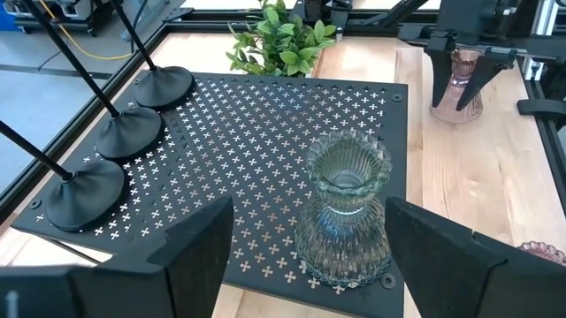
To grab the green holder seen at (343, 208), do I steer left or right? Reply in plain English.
Aligning the TCP with the green holder seen at (343, 208) requires a shift to the right.
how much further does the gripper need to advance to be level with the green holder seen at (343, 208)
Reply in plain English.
Counting only the direction the gripper points, the green holder seen at (343, 208) is ahead of the jaw tips by 30 mm.
